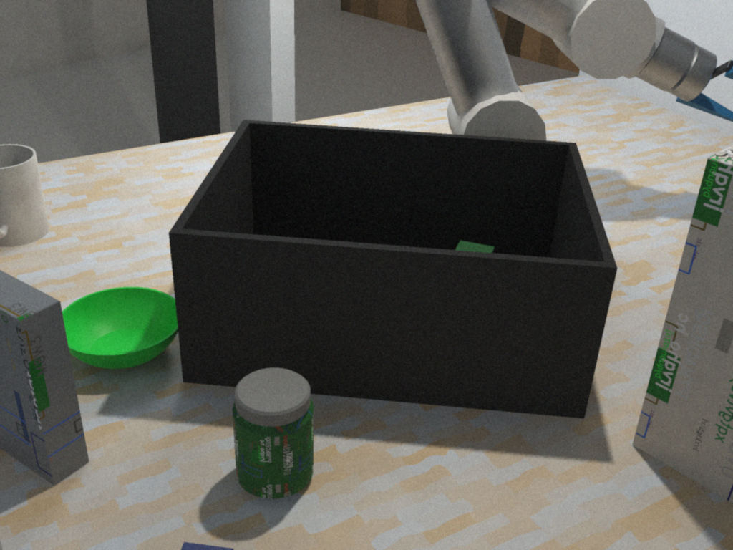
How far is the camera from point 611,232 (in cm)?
115.4

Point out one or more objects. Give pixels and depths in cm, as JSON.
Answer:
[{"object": "jar", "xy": [273, 432], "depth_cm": 65.8}]

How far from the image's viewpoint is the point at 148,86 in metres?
3.80

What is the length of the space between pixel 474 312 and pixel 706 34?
103.1cm

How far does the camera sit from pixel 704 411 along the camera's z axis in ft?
2.31

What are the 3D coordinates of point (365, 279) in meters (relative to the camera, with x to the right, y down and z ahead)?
(-0.001, 0.004, 0.750)

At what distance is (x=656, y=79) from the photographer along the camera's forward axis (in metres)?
1.06

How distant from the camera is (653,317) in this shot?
3.174ft

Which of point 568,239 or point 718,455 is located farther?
point 568,239

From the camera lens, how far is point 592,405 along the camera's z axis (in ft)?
2.70

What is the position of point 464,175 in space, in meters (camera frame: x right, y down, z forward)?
(0.119, -0.120, 1.002)

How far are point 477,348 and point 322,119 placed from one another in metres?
0.83

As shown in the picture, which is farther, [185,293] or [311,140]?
[311,140]

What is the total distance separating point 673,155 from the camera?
1412mm

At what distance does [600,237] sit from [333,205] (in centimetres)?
37.8

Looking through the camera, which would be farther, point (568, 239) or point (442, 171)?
point (442, 171)

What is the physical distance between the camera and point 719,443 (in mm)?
704

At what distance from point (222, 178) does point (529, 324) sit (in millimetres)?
362
